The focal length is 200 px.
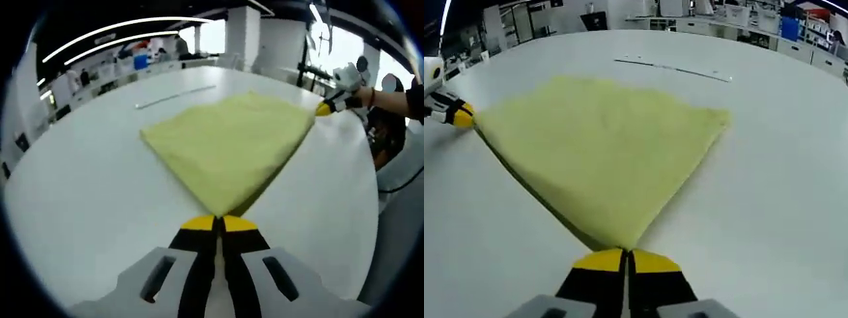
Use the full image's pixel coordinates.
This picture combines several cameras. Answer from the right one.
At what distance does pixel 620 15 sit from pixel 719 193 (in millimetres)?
2933

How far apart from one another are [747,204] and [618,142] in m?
0.13

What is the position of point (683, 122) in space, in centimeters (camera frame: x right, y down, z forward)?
(5.2, -4.0, 21.8)

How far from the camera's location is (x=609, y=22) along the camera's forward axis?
2.23 metres

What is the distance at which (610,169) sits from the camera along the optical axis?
169mm

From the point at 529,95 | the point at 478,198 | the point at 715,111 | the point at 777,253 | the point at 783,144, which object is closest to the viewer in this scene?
the point at 777,253

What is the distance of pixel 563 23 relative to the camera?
254.4 cm

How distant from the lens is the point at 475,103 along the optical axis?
1.246 feet

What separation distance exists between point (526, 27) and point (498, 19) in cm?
93.6

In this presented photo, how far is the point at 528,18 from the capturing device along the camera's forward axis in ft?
13.75

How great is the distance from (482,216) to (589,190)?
113 millimetres

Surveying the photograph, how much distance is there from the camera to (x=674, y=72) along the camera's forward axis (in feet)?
1.28

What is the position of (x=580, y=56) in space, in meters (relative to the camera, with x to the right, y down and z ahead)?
(-0.167, -0.318, 0.558)

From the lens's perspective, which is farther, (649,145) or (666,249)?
(649,145)

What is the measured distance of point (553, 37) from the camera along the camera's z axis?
4.027 ft

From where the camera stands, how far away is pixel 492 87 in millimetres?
455
